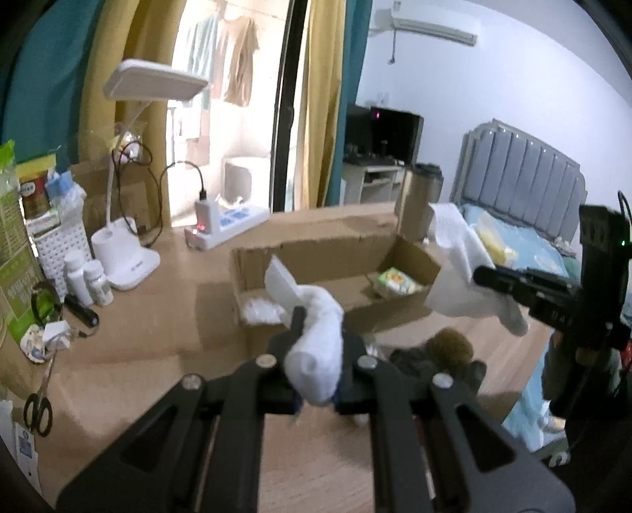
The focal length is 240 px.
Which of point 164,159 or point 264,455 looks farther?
point 164,159

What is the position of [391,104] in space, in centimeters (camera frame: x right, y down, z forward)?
(69.7, -136.8, 181.5)

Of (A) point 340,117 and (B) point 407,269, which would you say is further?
(A) point 340,117

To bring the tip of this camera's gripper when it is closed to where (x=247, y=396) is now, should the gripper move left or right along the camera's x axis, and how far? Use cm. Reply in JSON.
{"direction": "left", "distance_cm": 2.0}

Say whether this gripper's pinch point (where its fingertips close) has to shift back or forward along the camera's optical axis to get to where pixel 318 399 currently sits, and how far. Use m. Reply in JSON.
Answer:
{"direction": "back", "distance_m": 0.061}

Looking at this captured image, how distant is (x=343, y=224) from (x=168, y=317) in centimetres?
41.4

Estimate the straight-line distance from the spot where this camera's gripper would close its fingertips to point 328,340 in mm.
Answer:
52

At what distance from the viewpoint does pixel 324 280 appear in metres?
0.36

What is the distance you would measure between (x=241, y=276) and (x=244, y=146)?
2593 millimetres

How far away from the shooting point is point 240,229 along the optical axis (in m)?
0.46

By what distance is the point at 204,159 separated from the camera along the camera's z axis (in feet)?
7.27

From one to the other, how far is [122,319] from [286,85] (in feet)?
4.17

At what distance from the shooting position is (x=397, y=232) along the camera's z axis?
531 mm

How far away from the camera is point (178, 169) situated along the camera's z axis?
2017 millimetres

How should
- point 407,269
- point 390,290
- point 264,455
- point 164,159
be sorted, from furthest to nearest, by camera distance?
1. point 164,159
2. point 407,269
3. point 390,290
4. point 264,455

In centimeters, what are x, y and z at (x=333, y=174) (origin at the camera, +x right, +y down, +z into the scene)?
(9.7, -42.1, 121.7)

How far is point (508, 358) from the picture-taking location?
0.769 ft

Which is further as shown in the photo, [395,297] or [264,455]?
[395,297]

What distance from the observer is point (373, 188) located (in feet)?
5.24

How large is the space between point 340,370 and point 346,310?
5.69 inches

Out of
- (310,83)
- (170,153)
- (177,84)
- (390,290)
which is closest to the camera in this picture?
(177,84)

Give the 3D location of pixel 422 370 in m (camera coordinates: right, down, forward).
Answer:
(0.106, 0.114, 0.203)

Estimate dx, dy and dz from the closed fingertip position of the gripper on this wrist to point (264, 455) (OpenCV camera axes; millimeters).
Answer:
(-41, 131, 15)

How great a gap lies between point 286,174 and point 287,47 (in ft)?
2.48

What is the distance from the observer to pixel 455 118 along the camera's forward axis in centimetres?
162.7

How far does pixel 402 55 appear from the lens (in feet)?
5.09

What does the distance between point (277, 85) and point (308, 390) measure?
1393mm
